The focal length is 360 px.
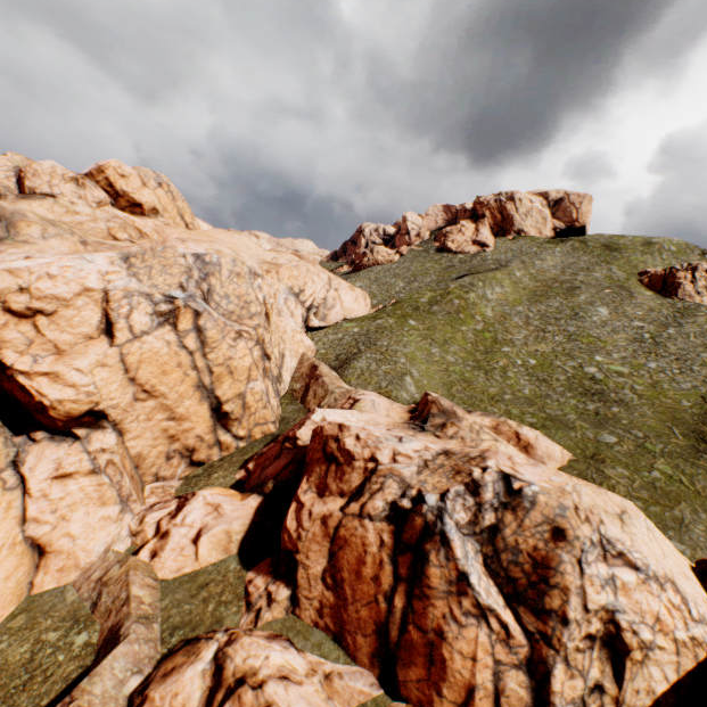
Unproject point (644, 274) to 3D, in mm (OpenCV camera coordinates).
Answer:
(50008, -13445, 62471)

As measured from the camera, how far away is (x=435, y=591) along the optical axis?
12.9m

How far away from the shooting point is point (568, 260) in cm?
7116

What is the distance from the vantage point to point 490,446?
942 inches

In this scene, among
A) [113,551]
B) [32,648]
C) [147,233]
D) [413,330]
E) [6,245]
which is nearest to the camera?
[32,648]

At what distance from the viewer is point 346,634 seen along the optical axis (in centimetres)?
1416

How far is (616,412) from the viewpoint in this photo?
31187 millimetres

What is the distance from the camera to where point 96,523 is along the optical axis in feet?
61.1

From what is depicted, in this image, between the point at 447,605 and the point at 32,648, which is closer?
the point at 447,605

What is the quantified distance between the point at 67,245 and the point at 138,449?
54.4ft

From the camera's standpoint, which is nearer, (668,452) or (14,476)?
(14,476)

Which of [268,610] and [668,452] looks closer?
[268,610]

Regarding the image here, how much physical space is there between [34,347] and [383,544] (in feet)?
65.6

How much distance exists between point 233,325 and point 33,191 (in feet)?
90.3

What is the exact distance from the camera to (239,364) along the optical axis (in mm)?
26889

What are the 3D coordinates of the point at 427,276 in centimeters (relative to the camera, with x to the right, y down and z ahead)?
(1520, -1588, 7506)

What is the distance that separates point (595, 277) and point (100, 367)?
71.7 m

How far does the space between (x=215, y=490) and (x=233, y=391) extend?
23.3ft

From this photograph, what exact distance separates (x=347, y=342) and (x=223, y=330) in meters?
18.8

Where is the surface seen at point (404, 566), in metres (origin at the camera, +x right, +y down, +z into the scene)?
(1.98, 8.25, 14.00)

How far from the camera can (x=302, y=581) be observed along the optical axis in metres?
15.7

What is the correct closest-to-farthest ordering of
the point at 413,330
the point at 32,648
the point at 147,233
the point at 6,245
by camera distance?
1. the point at 32,648
2. the point at 6,245
3. the point at 147,233
4. the point at 413,330

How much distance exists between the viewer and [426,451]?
1826cm
